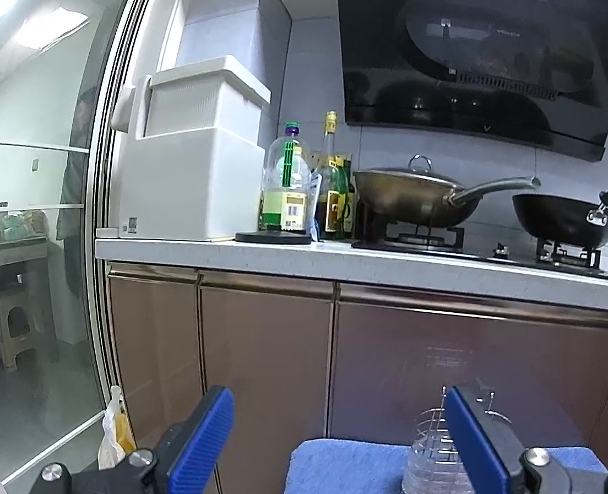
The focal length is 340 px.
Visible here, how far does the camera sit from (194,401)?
632 millimetres

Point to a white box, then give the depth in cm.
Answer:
(190, 169), 59.7 cm

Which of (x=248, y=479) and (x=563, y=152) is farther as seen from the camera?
(x=563, y=152)

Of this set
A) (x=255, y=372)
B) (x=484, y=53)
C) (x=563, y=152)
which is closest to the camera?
(x=255, y=372)

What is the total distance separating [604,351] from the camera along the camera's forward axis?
0.40 meters

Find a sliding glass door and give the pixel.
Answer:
(14, 201)

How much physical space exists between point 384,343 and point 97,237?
661mm

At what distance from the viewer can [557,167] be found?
880mm

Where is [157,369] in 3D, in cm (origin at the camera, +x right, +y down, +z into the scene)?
(-32.4, 25.3, 65.2)

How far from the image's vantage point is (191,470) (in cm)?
7.4

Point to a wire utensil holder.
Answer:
(435,461)

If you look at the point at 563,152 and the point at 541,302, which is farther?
the point at 563,152

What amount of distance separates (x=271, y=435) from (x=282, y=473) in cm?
10.0

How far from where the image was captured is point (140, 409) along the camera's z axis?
684 millimetres

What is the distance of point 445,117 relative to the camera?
36.15 inches

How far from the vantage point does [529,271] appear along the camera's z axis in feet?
1.50

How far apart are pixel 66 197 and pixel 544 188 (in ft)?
4.76

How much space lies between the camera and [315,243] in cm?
71.2

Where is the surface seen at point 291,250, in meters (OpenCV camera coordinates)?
(-0.021, 0.006, 0.542)

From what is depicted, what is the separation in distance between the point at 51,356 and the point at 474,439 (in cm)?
103.1
